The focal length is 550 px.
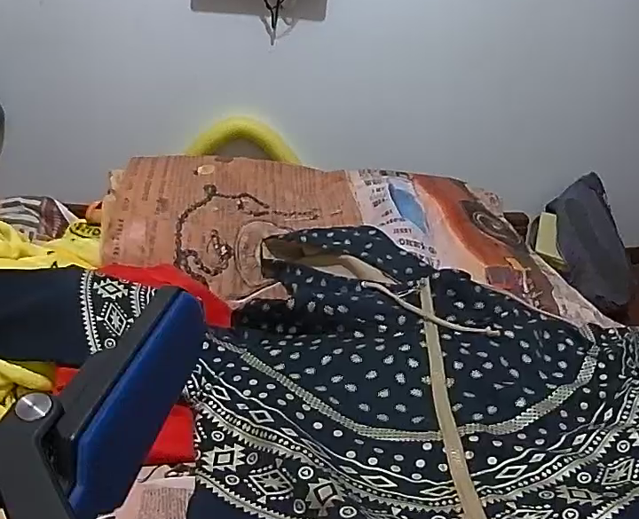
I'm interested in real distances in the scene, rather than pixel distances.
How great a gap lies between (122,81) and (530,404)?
151.1cm

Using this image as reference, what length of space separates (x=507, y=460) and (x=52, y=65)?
1681mm

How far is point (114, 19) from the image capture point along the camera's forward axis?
4.844ft

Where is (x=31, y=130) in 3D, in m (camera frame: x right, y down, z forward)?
(-0.983, -0.364, 1.614)

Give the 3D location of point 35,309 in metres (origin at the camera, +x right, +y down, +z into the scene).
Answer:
(-0.318, 0.071, 0.553)

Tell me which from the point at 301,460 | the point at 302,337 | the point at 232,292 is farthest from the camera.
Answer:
the point at 232,292

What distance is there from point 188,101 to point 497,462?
1.459m

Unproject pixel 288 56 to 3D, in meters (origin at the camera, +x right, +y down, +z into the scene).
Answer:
(-0.104, -0.603, 1.559)

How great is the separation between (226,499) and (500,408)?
0.264 m

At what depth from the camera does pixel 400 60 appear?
1.580m

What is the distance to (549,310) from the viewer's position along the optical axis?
75.5cm

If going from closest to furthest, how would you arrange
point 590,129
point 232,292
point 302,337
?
point 302,337
point 232,292
point 590,129

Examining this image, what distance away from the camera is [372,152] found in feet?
5.600

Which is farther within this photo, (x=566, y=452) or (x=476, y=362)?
(x=476, y=362)

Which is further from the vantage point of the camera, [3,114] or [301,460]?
[3,114]

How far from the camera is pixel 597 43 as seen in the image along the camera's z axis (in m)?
1.573

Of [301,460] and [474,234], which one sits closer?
[301,460]

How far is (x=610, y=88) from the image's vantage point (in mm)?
1647

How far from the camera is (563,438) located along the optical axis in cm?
43.5

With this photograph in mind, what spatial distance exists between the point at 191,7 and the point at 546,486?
153.8cm

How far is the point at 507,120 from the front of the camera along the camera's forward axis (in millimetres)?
1683

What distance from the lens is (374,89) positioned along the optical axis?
161.6 centimetres

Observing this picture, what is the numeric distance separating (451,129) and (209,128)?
776 millimetres
